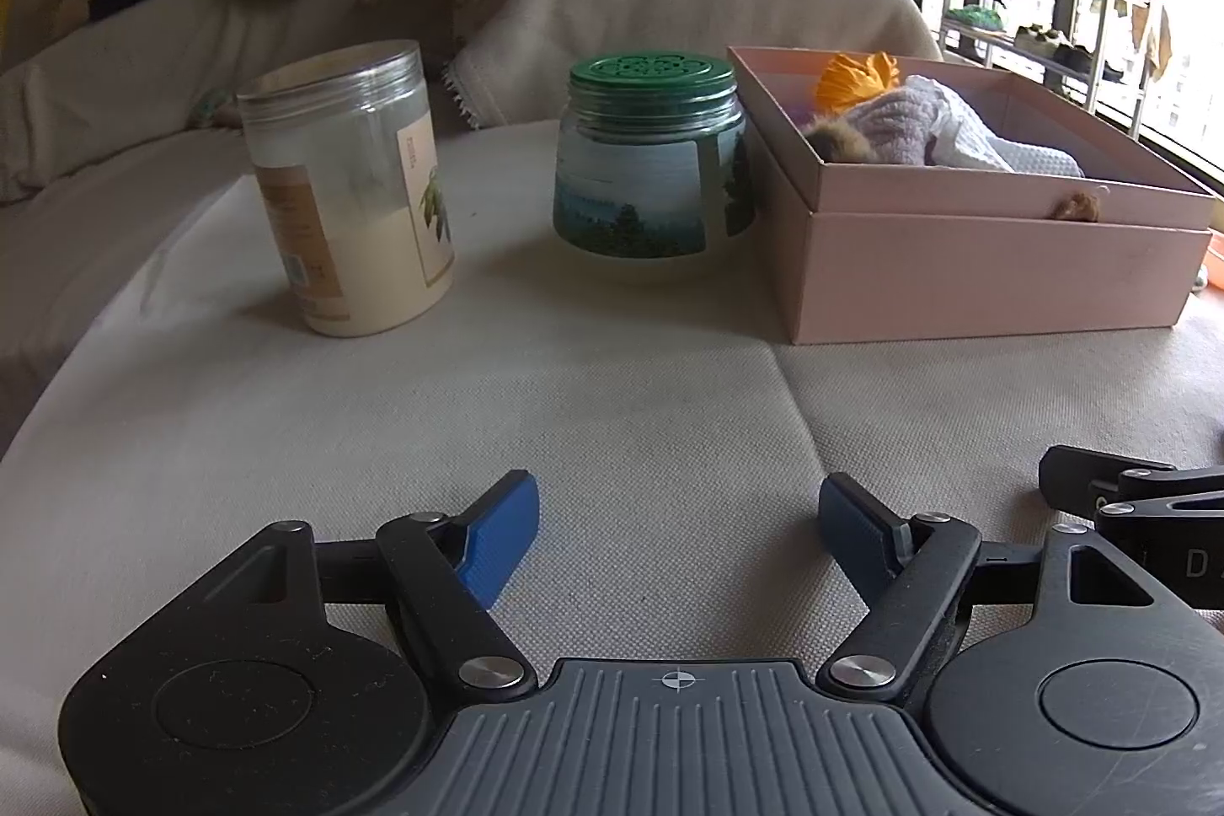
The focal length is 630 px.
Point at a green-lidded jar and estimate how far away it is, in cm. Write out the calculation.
Pixel: (653, 196)
Edge pixels: (556, 173), (745, 155)
Span in pixels = √((745 - 556)² + (173 - 155)²) = 190 px
True span ≈ 7.4 cm
Distance from the camera = focal length × true span / span in pixels = 630 × 7.4 / 190 = 24.5 cm
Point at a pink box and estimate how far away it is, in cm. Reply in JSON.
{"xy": [873, 249], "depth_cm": 20.3}
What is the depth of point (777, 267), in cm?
24.2
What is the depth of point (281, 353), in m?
0.218
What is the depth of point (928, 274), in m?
0.210
